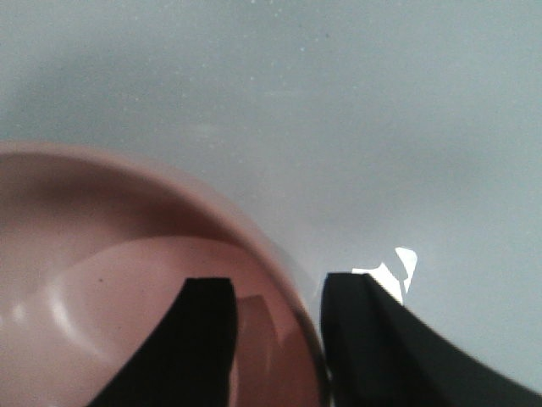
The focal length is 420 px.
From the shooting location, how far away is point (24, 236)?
5.78 inches

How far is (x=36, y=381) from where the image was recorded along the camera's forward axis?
14.6cm

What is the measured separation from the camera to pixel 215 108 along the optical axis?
0.522ft

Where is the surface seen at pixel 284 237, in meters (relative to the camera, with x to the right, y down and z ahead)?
(0.006, 0.017, 0.164)

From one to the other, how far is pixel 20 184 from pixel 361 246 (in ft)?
0.40

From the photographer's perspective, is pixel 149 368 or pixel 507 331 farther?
pixel 507 331

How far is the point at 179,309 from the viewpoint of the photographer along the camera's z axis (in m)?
0.10

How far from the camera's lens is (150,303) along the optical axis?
15.2 cm

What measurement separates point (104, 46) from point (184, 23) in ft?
0.10

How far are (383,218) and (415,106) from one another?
0.04 m

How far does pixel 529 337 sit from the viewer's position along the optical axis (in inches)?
6.41

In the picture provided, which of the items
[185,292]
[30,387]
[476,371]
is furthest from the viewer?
[30,387]

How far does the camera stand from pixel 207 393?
7.1cm

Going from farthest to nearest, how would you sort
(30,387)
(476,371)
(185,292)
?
(30,387) > (185,292) > (476,371)

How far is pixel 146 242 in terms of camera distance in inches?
5.99

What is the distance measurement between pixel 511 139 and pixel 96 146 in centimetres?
15.5

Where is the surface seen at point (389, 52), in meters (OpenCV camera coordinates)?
(0.043, -0.050, 0.150)

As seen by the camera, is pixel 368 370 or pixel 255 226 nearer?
pixel 368 370

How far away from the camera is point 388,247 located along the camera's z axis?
0.16 m

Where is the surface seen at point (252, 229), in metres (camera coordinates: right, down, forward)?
(-0.006, 0.014, 0.162)

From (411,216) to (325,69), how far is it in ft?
0.21

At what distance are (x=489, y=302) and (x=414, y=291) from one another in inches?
1.12

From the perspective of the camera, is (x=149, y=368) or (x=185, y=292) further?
(x=185, y=292)
